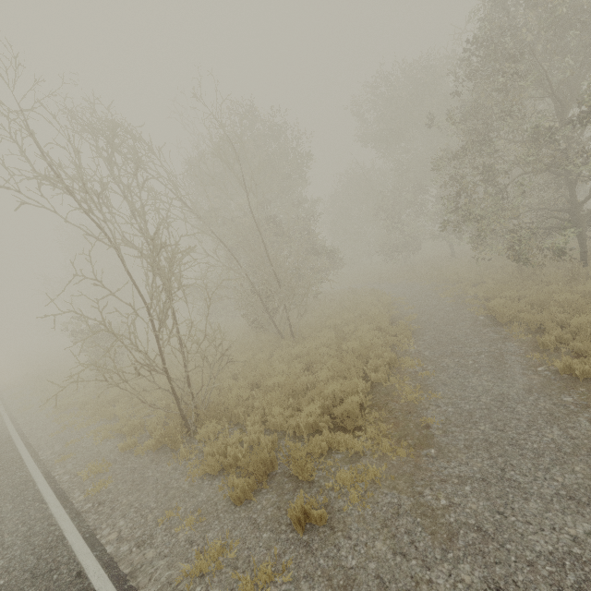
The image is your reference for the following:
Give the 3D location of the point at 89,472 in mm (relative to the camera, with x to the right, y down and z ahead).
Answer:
(-5176, 4435, 7410)

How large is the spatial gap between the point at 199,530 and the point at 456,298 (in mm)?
14291

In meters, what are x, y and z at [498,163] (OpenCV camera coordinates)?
(8.76, -5.68, 12.77)

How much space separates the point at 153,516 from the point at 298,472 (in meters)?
2.77

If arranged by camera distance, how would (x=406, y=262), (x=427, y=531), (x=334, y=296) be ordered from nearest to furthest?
(x=427, y=531), (x=334, y=296), (x=406, y=262)

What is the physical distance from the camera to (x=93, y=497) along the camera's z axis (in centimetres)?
636

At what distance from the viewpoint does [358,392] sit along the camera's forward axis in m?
7.82

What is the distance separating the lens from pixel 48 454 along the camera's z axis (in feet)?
29.2

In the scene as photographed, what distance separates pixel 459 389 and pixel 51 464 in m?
11.1

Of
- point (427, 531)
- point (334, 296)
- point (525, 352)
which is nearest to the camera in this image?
point (427, 531)

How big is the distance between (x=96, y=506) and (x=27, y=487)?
2.71 metres

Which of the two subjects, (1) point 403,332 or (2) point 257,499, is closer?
(2) point 257,499

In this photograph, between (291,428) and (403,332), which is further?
(403,332)

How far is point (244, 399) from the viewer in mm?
8859

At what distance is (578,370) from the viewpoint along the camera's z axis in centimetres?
627

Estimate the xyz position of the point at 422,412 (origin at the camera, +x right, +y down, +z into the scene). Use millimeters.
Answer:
(2843, 2616, 6617)

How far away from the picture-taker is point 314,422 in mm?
6930

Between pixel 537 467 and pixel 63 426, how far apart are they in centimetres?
1361

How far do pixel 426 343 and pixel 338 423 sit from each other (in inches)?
208

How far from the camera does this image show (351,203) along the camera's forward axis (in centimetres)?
3456

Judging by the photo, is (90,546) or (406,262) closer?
(90,546)

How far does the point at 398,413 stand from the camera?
6.81 m

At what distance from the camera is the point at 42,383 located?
17625mm
